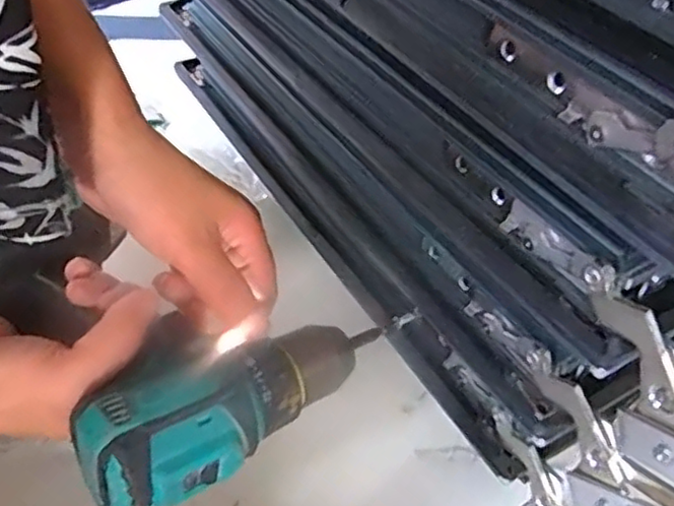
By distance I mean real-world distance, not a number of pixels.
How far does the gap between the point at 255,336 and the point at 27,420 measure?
0.110m

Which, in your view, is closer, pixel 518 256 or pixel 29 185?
pixel 29 185

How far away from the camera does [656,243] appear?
0.631 ft

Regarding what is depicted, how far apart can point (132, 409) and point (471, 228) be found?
17.2 centimetres

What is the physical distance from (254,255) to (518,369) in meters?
0.146

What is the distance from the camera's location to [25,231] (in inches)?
10.47

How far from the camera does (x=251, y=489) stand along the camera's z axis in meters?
0.412

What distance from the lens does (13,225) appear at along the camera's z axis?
10.42 inches

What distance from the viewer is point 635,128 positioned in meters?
0.206

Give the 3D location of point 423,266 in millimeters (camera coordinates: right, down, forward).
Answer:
(47, 7, 363)

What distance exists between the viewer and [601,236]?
25.2cm

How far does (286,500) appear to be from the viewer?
0.407 metres

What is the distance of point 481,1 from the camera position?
0.251 m

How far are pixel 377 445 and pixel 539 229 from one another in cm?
21.7

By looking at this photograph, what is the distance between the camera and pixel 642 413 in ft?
0.788

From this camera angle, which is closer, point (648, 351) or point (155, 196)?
point (648, 351)

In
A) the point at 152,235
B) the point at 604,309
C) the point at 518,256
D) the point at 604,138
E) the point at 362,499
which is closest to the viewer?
the point at 604,138

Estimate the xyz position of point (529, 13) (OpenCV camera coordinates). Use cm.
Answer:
(6.8, -8.4, 23.6)

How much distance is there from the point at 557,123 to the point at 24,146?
196 millimetres

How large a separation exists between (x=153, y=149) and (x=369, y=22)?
0.401 feet

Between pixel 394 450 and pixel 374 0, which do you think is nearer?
pixel 374 0

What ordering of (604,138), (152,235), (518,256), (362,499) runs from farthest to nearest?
1. (362,499)
2. (152,235)
3. (518,256)
4. (604,138)

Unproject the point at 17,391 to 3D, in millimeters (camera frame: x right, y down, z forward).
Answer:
(-142, 62, 299)
